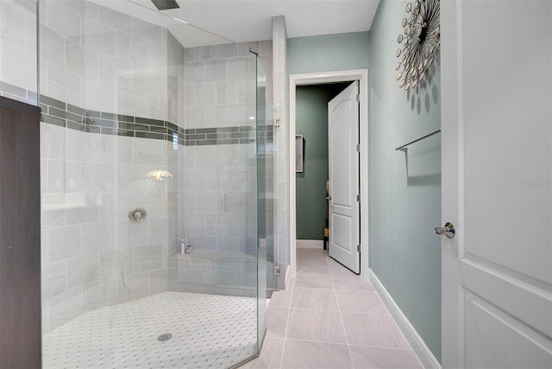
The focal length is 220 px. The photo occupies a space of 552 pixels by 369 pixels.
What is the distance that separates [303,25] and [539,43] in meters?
2.26

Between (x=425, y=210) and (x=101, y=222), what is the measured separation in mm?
2240

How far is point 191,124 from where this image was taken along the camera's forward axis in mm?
2066

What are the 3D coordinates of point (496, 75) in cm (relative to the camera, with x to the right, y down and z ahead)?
(68, -34, 69)

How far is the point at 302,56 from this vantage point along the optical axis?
2.56 m

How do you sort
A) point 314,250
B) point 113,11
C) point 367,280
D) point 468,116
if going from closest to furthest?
point 468,116 < point 113,11 < point 367,280 < point 314,250

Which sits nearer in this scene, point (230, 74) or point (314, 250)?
point (230, 74)

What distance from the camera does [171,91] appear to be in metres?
1.98

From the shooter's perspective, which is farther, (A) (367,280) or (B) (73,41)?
(A) (367,280)

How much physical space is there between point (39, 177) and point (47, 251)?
89cm

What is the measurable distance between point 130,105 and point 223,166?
884 millimetres

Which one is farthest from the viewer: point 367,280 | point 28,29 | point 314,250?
point 314,250

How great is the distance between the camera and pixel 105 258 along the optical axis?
1.69 m

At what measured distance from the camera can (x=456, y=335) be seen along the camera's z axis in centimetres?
88

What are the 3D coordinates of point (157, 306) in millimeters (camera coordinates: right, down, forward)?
(-870, 893, 1637)

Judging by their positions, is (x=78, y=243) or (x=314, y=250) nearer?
(x=78, y=243)

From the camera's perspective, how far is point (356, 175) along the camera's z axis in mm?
2621

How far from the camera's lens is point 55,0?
1.59 metres

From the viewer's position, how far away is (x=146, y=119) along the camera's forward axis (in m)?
1.88

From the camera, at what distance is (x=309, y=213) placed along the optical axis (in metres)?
3.88

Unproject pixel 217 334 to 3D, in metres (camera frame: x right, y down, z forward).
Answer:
(-0.40, 1.03, 1.54)

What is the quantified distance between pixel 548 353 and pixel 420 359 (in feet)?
3.35

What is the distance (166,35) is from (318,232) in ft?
10.8
